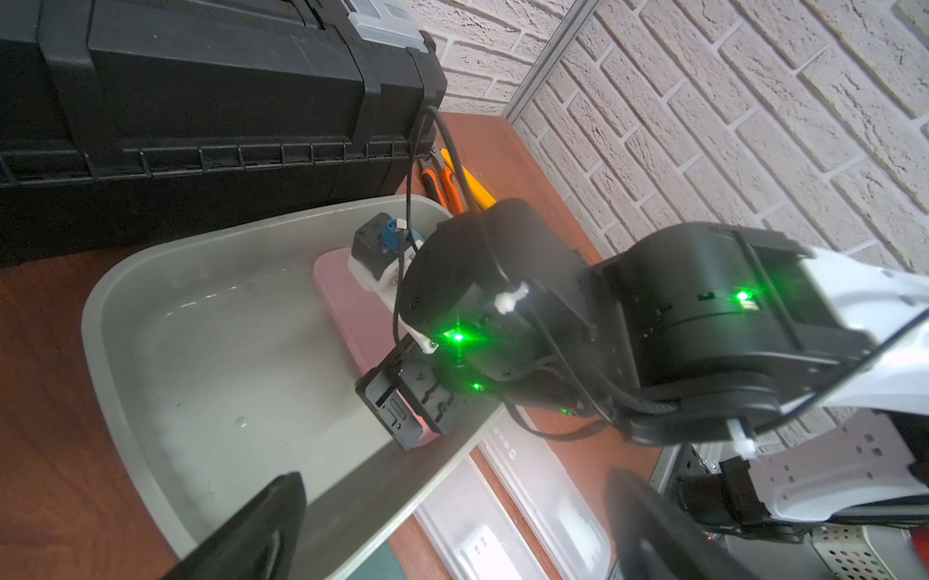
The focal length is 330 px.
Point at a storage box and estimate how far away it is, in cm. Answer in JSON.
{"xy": [211, 351], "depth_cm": 27.2}
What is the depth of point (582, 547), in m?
0.369
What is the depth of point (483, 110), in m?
0.764
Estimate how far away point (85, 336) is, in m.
0.197
